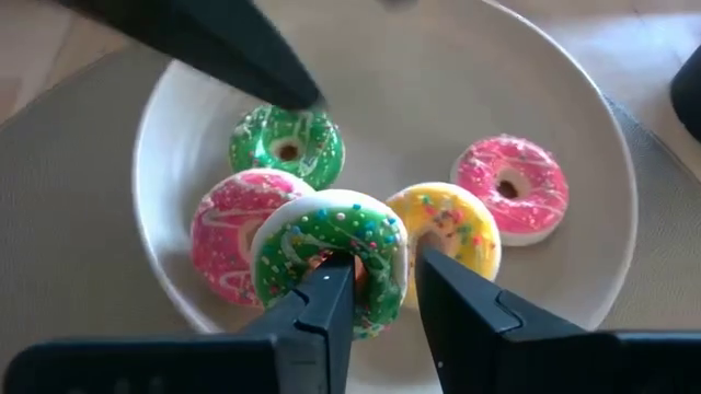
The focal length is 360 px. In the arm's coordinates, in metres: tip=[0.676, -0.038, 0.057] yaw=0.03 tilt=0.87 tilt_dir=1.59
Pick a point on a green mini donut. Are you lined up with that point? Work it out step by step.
Green mini donut: at (333, 227)
Spot straight below the gripper: (389, 258)
Offset right in the image ≈ -0.016 m
Offset up in the image ≈ 0.000 m
Image right, in the arm's axes = (cos(yaw), sin(yaw)) = (cos(0.03), sin(0.03)) = (1.000, 0.030)
Image up, in the arm's axes = (-sin(yaw), cos(yaw)) = (-0.030, 1.000)
Move = offset right × image right + offset up × image up = -0.016 × (1.000, 0.030) + 0.000 × (-0.030, 1.000) = (-0.016, 0.000) m
New position = tip + move = (0.676, -0.038) + (-0.016, 0.000) = (0.660, -0.038) m
Length of the move = √((-0.016)² + 0.000²) = 0.016 m
Lined up (within 0.02 m)? 0.016 < 0.02, so yes
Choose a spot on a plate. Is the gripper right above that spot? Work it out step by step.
Plate: at (570, 122)
Spot straight below the gripper: (389, 258)
Offset right in the image ≈ 0.088 m
Offset up in the image ≈ 0.073 m
Image right, in the arm's axes = (cos(yaw), sin(yaw)) = (cos(0.03), sin(0.03)) = (1.000, 0.030)
Image up, in the arm's axes = (-sin(yaw), cos(yaw)) = (-0.030, 1.000)
Move = offset right × image right + offset up × image up = 0.088 × (1.000, 0.030) + 0.073 × (-0.030, 1.000) = (0.086, 0.076) m
New position = tip + move = (0.676, -0.038) + (0.086, 0.076) = (0.762, 0.038) m
Length of the move = √(0.086² + 0.076²) = 0.115 m
Lined up (within 0.02 m)? 0.115 ≥ 0.02, so no
